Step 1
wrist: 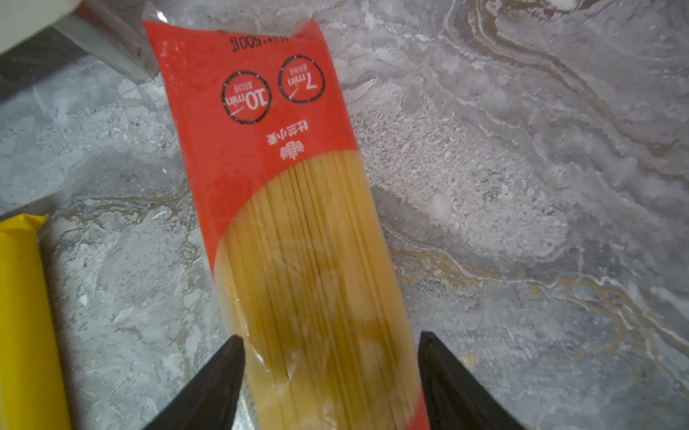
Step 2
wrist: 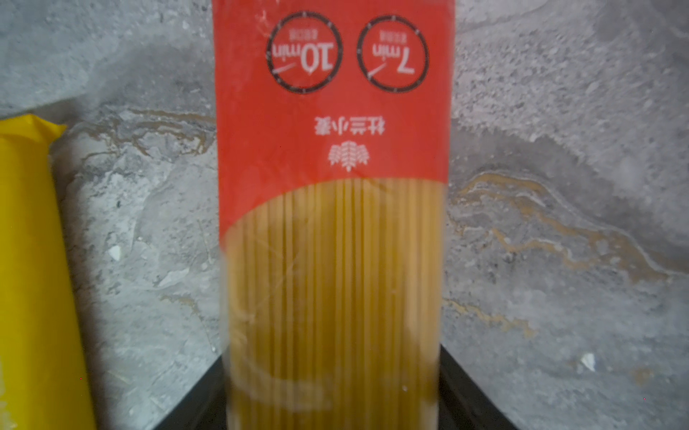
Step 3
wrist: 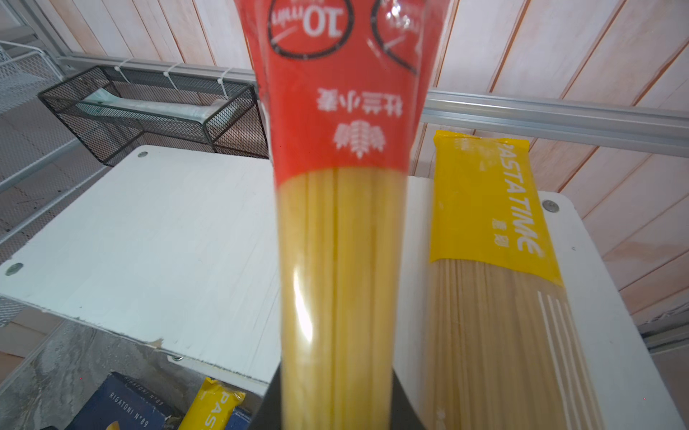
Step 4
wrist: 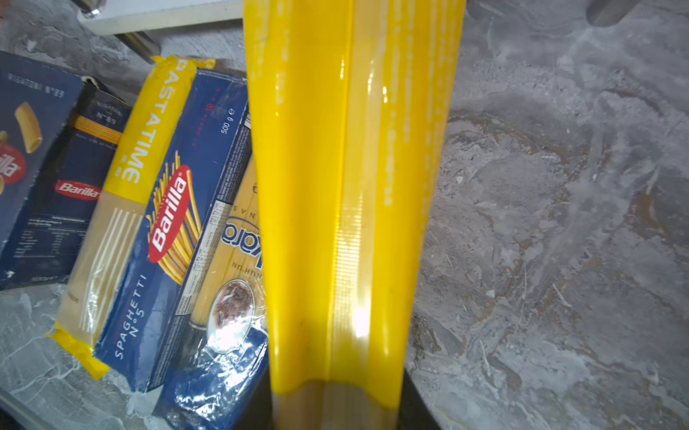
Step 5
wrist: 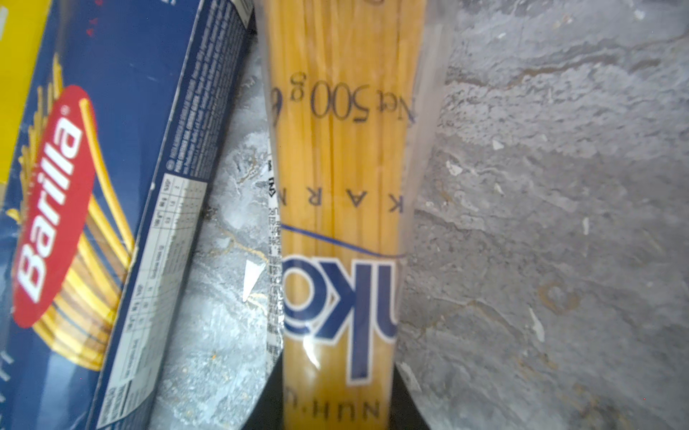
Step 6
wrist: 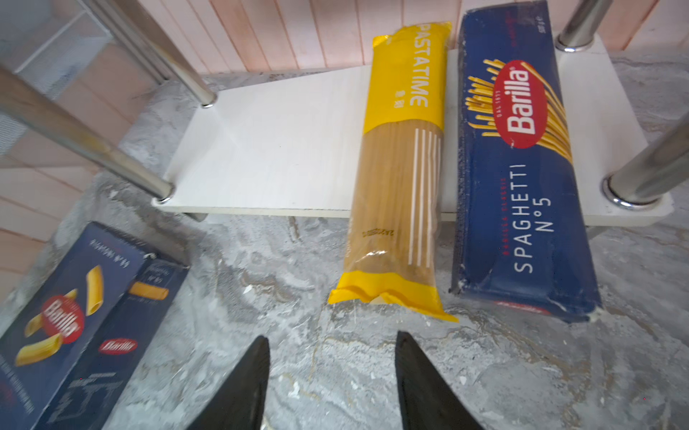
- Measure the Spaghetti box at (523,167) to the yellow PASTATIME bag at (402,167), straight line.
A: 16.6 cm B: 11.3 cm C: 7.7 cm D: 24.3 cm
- C
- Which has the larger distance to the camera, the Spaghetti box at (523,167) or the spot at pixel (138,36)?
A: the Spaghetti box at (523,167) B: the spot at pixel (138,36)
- B
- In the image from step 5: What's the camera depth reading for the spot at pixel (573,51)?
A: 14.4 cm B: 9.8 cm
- B
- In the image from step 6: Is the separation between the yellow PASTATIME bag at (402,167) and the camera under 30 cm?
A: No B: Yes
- B
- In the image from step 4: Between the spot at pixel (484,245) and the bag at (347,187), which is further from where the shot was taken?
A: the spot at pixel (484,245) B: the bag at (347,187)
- A
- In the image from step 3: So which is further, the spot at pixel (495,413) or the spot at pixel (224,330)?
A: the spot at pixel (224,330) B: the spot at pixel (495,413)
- A
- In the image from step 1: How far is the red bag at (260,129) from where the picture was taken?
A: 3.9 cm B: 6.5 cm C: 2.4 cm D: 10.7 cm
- D
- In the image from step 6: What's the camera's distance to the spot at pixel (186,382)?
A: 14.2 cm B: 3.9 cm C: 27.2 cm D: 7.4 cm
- C
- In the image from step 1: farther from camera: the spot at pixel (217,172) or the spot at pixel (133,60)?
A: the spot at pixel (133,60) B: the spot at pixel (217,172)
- A
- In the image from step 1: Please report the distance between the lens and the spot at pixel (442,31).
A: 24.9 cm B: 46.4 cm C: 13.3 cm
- C
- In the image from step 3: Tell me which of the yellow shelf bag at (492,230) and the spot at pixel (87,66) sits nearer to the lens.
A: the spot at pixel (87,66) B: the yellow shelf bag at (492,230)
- B
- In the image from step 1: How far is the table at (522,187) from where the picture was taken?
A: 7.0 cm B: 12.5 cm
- B
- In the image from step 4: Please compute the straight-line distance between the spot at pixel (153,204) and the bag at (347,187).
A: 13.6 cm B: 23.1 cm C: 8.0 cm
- B
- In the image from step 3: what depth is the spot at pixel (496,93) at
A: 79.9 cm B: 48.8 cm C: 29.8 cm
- C
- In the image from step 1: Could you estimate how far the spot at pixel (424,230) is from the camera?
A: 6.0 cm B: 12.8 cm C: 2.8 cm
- B
